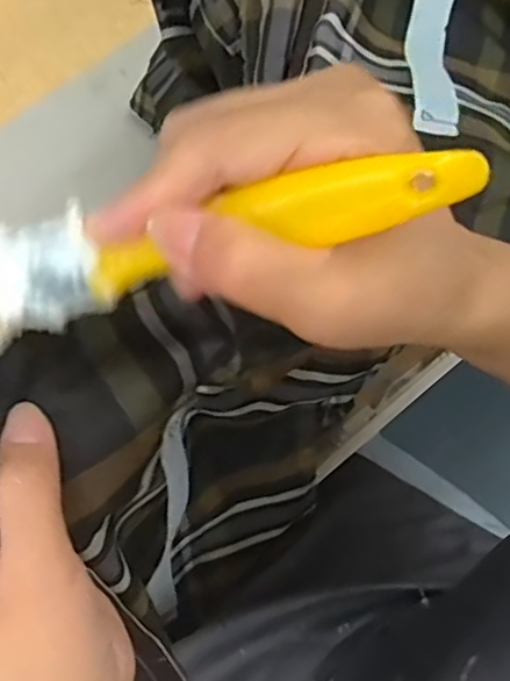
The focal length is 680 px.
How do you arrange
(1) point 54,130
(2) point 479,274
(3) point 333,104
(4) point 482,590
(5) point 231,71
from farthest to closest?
(1) point 54,130
(5) point 231,71
(4) point 482,590
(2) point 479,274
(3) point 333,104

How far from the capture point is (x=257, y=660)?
588 mm

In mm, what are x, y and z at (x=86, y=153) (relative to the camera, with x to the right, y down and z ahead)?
(-151, -166, 612)

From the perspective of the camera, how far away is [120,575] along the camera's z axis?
0.843ft

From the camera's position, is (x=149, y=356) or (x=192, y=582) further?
(x=192, y=582)

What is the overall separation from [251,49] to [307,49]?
0.104ft

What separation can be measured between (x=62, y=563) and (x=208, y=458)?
184mm

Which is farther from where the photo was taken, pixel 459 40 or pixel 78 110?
pixel 78 110

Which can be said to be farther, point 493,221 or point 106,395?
point 493,221

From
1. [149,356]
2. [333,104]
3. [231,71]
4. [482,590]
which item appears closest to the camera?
[333,104]

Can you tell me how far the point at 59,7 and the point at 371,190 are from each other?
616mm

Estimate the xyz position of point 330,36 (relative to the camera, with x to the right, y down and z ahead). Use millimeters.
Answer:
(41, -165, 380)

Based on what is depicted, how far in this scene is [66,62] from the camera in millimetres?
652

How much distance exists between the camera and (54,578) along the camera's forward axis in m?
0.200

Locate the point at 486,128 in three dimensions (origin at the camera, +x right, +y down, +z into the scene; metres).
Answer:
(0.122, -0.112, 0.370)

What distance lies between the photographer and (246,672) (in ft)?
1.912

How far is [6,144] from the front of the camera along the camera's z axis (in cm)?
61.9

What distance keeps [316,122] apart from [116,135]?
47.6cm

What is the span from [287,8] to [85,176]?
0.967 feet

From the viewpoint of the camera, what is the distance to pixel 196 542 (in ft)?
1.334

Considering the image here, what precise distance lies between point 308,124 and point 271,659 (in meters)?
0.531

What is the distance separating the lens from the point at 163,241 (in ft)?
0.601

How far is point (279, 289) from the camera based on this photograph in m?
0.177
